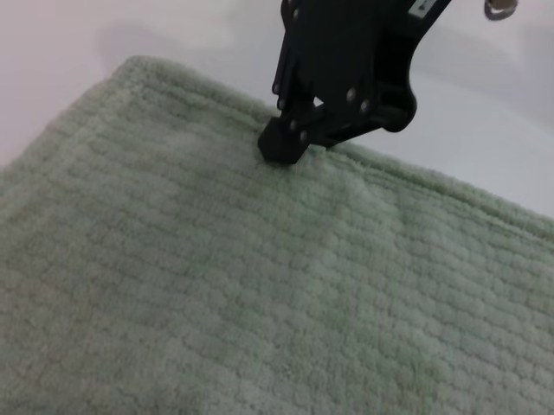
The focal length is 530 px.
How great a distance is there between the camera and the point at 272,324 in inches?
8.73

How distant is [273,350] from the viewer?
0.21 meters

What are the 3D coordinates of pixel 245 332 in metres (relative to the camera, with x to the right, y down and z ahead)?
(-0.011, 0.051, 0.218)

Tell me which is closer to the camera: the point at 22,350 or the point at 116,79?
the point at 22,350

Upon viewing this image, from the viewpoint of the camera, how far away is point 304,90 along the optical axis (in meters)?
0.24

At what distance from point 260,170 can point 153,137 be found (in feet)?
0.19

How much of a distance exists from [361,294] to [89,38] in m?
0.22

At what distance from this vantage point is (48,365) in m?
0.20

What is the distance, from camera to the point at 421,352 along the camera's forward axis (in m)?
0.22

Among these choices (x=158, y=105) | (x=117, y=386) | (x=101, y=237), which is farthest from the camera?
(x=158, y=105)

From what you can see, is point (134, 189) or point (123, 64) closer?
point (134, 189)

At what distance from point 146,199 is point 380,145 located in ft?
0.43

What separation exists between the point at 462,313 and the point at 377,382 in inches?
2.13

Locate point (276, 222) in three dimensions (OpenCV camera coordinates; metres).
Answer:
(0.003, 0.006, 0.252)

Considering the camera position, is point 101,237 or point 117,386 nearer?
point 117,386

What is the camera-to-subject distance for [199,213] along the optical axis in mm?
249

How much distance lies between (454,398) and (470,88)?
20.3 centimetres

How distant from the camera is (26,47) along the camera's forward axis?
0.30 m

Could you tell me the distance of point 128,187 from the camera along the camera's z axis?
9.88 inches

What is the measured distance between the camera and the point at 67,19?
0.32m

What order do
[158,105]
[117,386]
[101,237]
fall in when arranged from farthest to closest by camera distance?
[158,105]
[101,237]
[117,386]

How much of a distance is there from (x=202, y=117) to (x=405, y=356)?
15.9cm

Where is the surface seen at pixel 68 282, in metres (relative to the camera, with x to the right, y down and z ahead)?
(-0.083, 0.030, 0.219)
